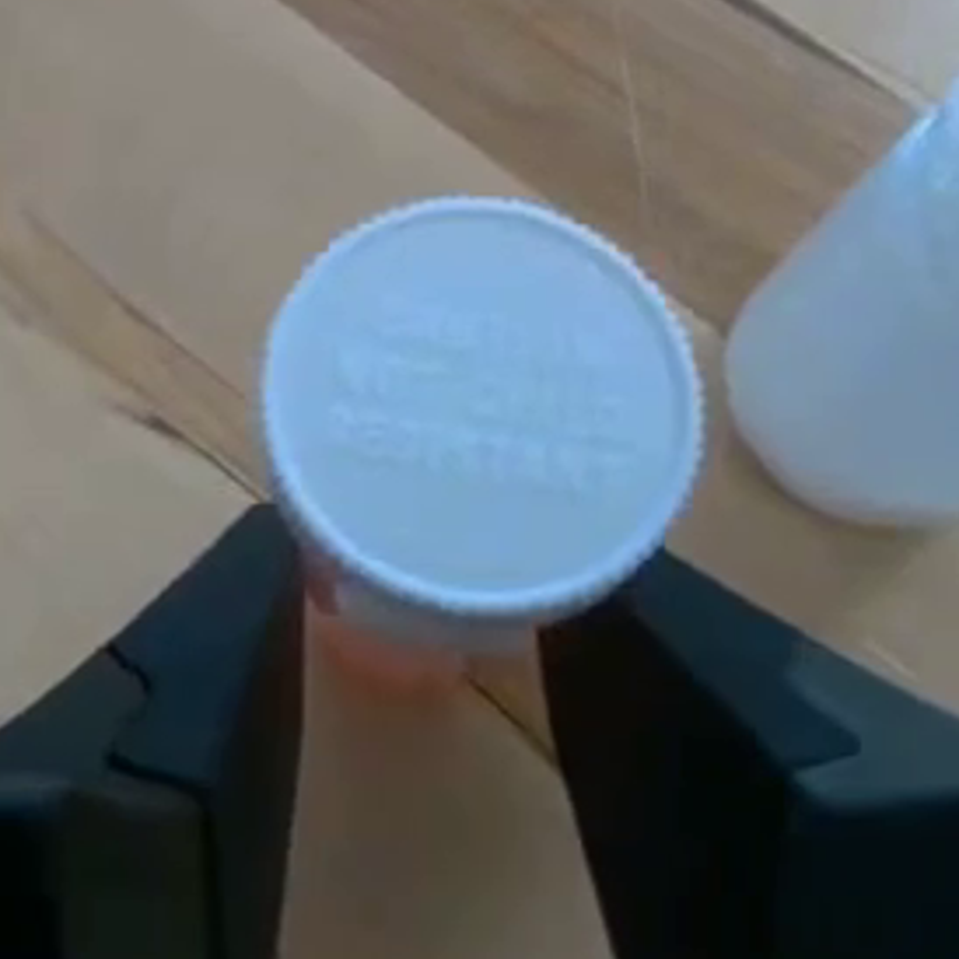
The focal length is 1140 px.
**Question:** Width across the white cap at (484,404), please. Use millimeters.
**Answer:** 27 millimeters.

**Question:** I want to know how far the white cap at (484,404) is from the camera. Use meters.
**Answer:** 0.067 meters.

